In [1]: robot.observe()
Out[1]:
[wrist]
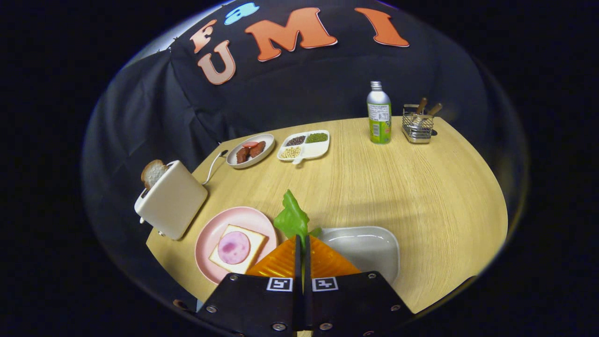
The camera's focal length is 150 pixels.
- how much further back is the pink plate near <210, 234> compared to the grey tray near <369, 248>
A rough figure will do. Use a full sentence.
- In this image, the pink plate near <210, 234> is behind the grey tray near <369, 248> by roughly 8cm.
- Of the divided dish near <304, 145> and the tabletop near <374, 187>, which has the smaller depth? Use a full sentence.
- Between the divided dish near <304, 145> and the tabletop near <374, 187>, the one that comes first in depth is the tabletop.
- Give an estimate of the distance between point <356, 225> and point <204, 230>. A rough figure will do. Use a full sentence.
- The Euclidean distance from point <356, 225> to point <204, 230> measures 32cm.
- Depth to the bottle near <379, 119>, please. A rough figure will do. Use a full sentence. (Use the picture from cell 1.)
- The photo places the bottle near <379, 119> at a depth of 32cm.
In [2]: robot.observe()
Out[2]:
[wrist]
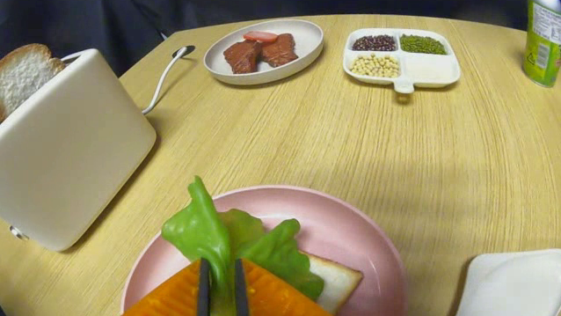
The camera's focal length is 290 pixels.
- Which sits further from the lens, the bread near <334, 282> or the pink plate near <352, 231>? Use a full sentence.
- Between the pink plate near <352, 231> and the bread near <334, 282>, the object deeper in the scene is the pink plate.
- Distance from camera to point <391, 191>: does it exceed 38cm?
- no
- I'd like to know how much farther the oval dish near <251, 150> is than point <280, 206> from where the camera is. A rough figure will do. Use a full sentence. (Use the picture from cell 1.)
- The depth offset of the oval dish near <251, 150> relative to point <280, 206> is 21cm.
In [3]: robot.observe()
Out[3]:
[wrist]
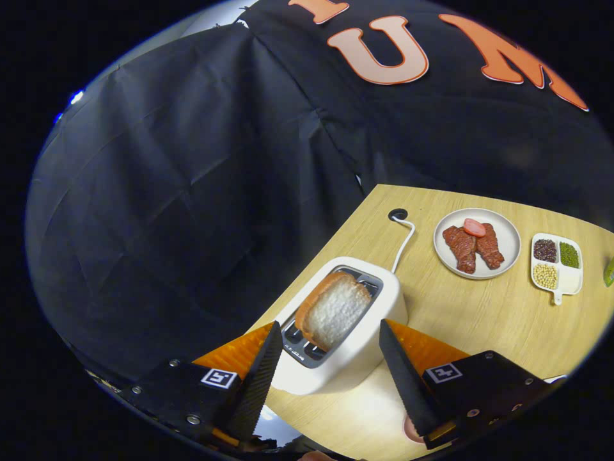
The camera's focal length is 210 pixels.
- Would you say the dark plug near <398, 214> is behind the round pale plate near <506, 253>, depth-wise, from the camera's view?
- yes
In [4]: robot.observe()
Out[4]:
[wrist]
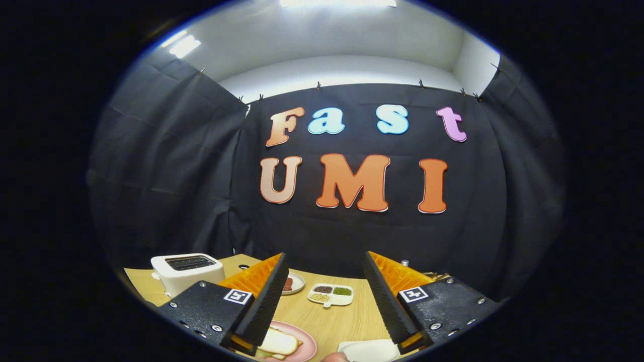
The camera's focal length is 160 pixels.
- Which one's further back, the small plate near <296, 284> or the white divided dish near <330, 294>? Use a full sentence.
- Checking the small plate near <296, 284> against the white divided dish near <330, 294>, the farther from the camera turns out to be the small plate.
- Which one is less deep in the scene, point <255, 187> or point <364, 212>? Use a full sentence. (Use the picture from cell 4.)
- Between point <255, 187> and point <364, 212>, the lens is nearest to point <364, 212>.
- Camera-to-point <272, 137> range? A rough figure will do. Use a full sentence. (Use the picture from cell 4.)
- Point <272, 137> has a depth from the camera of 115cm.
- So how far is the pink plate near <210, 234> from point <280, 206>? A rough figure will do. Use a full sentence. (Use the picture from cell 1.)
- The actual distance between the pink plate near <210, 234> and point <280, 206> is close to 18cm.
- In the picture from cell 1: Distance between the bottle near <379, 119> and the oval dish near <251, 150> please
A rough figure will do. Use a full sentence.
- The straight-line distance between the bottle near <379, 119> and the oval dish near <251, 150> is 44cm.
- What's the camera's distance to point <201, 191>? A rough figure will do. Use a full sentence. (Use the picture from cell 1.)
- The distance from the camera to point <201, 191> is 40cm.
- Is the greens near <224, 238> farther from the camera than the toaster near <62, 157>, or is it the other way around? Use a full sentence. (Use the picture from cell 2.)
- In terms of distance to the camera, between the greens near <224, 238> and the toaster near <62, 157> the larger belongs to the toaster.
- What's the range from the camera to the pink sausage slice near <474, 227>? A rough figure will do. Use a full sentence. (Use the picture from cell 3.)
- The pink sausage slice near <474, 227> lies at roughly 35cm from the camera.
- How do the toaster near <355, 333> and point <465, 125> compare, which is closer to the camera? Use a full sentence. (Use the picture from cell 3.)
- Between the toaster near <355, 333> and point <465, 125>, the one that comes first in depth is the toaster near <355, 333>.
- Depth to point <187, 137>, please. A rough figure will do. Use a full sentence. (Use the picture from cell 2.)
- The photo places point <187, 137> at a depth of 36cm.
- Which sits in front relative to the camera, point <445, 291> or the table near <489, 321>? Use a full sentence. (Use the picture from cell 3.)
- Between point <445, 291> and the table near <489, 321>, the one closer to the camera is the table near <489, 321>.
